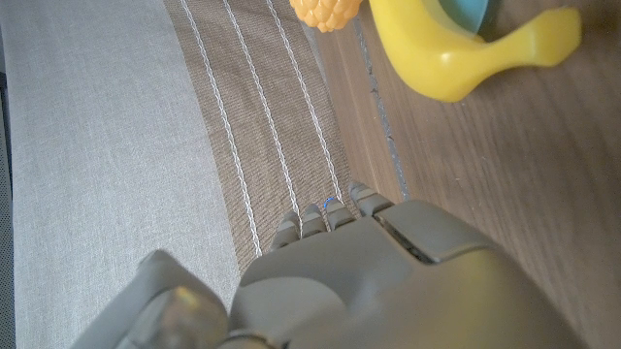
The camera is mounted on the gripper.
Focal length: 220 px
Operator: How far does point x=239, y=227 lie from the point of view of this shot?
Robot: about 503 millimetres
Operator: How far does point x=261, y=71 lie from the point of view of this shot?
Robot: about 553 millimetres
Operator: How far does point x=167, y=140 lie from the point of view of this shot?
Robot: about 538 millimetres
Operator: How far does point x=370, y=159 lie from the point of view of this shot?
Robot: about 363 millimetres
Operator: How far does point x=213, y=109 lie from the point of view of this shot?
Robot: about 543 millimetres
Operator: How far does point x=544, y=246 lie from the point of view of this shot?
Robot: about 129 millimetres
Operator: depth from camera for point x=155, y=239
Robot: about 506 millimetres
